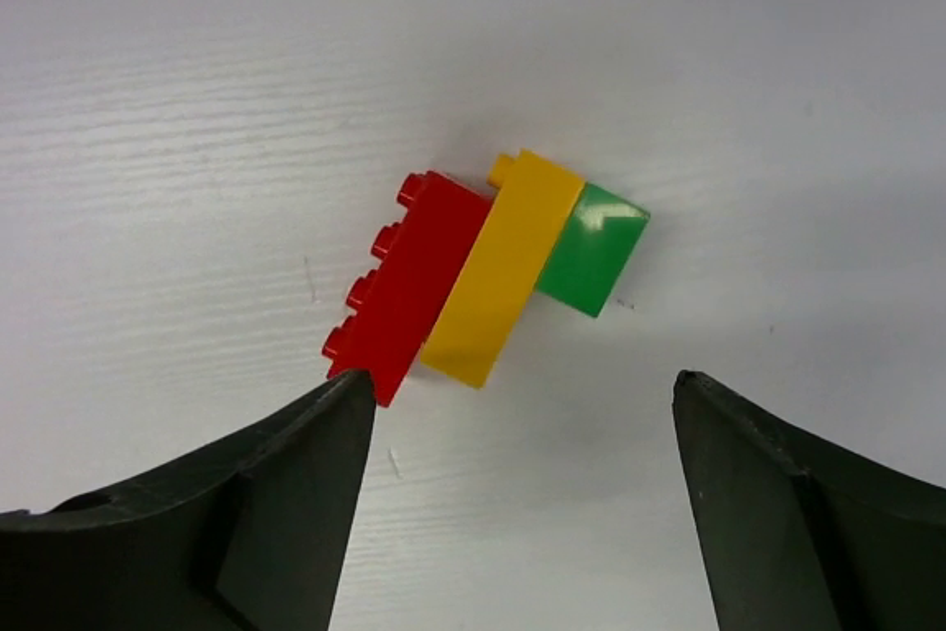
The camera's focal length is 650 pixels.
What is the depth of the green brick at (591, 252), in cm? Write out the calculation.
True span ≈ 3.0 cm
Opposite edges: (566, 302), (619, 198)
Span in pixels = √((619 − 566)² + (302 − 198)²) = 117 px
Distance = focal length × true span ÷ span in pixels = 650 × 3.0 ÷ 117 = 16.7 cm
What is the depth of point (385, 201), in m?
0.20
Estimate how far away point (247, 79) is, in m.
0.19
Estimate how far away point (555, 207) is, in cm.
16.6
